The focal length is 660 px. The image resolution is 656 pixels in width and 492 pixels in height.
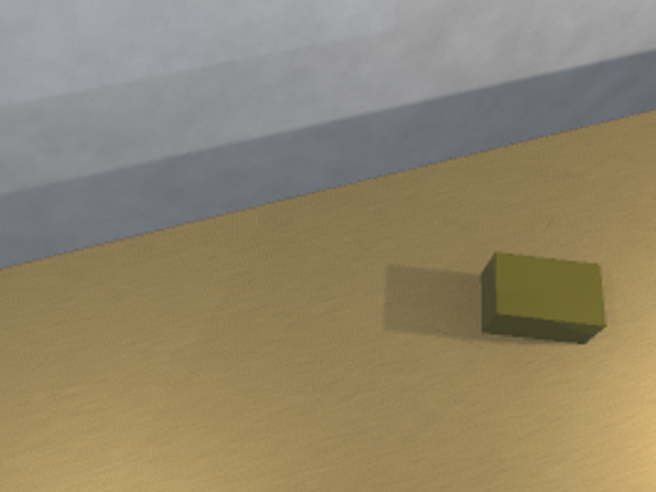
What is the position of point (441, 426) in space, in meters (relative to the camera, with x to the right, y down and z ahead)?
(0.072, 0.115, 0.413)

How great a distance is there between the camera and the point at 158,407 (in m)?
0.407

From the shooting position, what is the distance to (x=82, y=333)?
42.6 cm

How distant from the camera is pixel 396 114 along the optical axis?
2.843ft

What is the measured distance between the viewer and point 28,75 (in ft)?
2.044

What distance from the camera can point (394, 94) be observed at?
2.722ft

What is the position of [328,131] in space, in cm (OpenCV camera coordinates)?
(0.0, -14.3, 85.0)

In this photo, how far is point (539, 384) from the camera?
0.432 metres

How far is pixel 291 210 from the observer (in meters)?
0.483

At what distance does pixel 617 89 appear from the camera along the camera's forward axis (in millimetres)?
997

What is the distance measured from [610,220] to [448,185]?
0.406 feet
